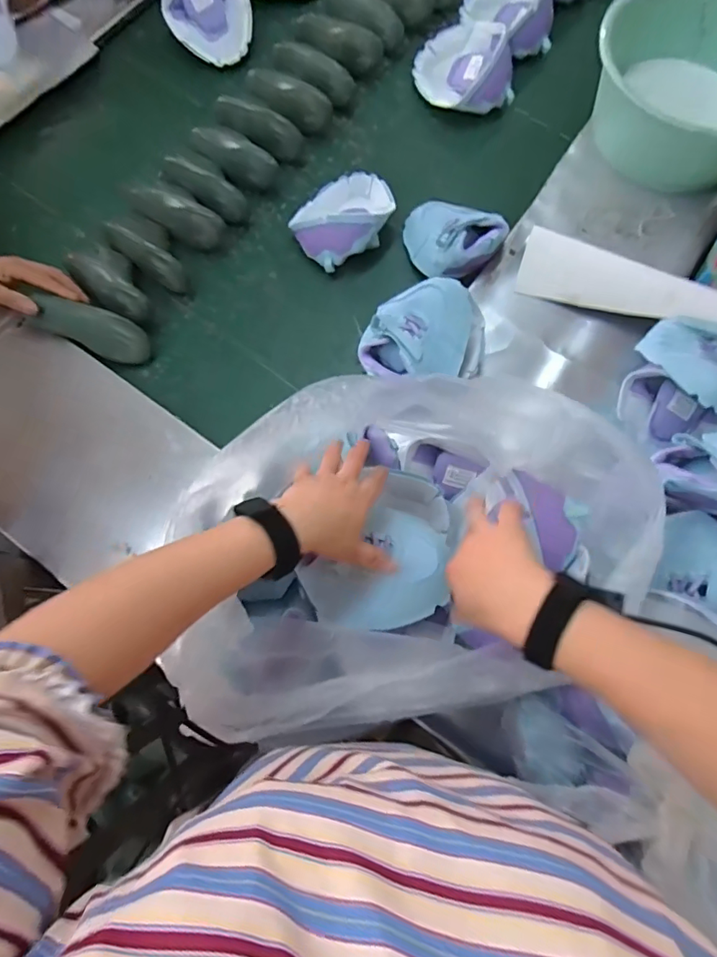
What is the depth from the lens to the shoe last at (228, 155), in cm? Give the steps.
Opposite edges: (193, 128), (272, 187)
Physical span across the view ≈ 15.5 cm
Span in the image = √((272 − 193)² + (187 − 128)²) = 99 px
Focal length ≈ 490 px
Distance from the camera = focal length × physical span ÷ span in the image = 490 × 15.5 ÷ 99 = 76.7 cm
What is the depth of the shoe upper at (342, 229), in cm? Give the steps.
Opposite edges: (300, 246), (391, 193)
Physical span across the view ≈ 15.9 cm
Span in the image = √((391 − 300)² + (246 − 193)²) = 105 px
Distance from the camera = focal length × physical span ÷ span in the image = 490 × 15.9 ÷ 105 = 74.2 cm
